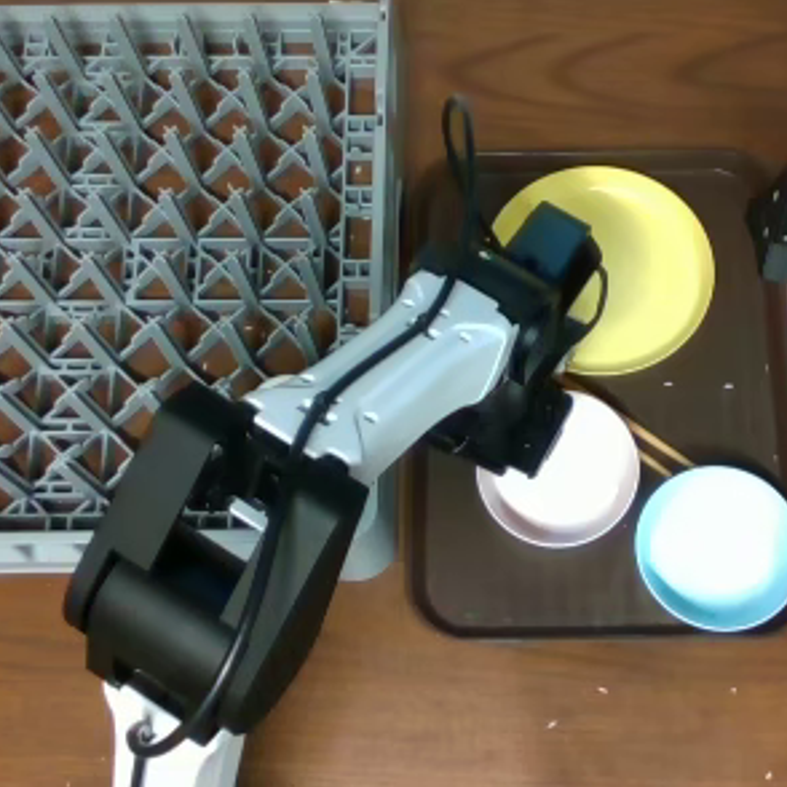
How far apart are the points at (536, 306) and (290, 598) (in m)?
0.24
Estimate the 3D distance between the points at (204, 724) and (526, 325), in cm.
26.9
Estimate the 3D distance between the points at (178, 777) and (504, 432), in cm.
32.4
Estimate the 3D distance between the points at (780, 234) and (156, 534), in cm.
38.3
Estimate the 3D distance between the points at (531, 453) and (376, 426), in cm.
29.5
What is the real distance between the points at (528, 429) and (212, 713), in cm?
36.7
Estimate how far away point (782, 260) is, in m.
0.70
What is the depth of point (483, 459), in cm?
84.4
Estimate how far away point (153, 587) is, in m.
0.51
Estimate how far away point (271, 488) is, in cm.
52.0
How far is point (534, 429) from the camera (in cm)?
82.8
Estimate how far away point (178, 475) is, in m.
0.50
